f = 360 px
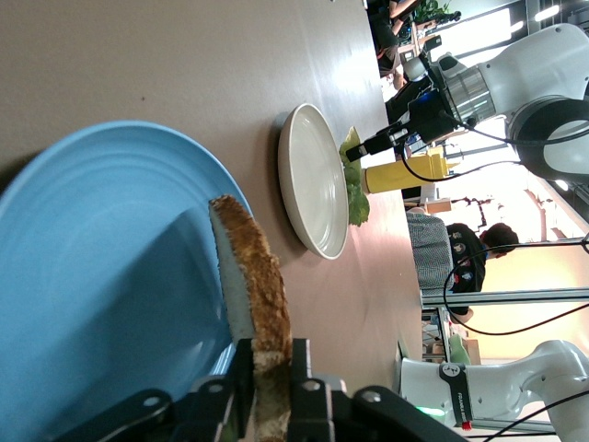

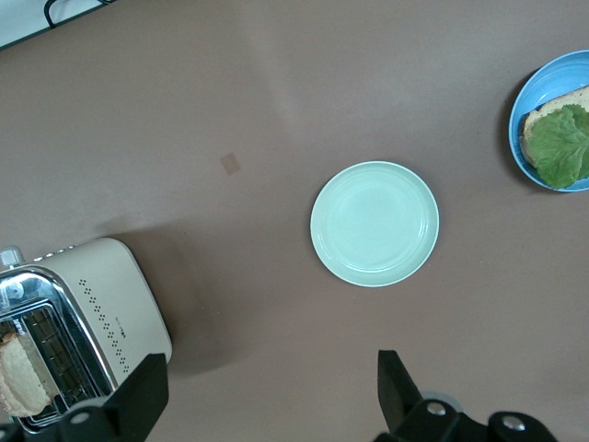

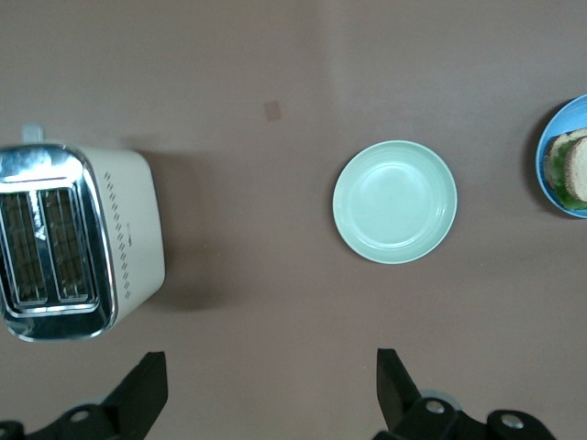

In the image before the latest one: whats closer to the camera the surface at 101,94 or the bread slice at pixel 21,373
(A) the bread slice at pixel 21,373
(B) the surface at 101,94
(A)
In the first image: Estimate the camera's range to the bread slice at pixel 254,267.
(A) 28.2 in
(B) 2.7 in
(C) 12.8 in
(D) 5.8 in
(D)
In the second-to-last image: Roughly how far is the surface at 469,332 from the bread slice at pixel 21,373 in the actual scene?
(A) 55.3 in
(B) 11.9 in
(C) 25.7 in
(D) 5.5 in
(C)
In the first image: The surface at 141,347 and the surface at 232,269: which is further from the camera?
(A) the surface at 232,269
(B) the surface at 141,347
(B)
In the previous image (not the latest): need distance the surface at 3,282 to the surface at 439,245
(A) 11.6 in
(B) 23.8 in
(B)
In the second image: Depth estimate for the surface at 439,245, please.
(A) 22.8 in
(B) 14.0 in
(A)
